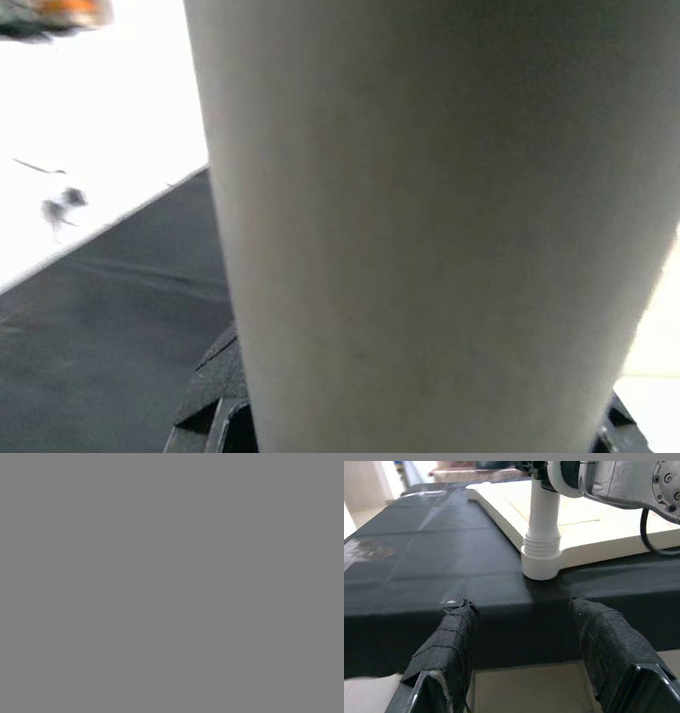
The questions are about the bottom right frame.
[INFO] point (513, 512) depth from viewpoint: 409 millimetres
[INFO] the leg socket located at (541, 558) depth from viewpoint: 247 millimetres
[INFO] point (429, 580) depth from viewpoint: 272 millimetres
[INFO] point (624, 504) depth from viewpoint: 159 millimetres
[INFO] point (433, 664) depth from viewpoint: 63 millimetres
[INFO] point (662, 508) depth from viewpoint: 149 millimetres
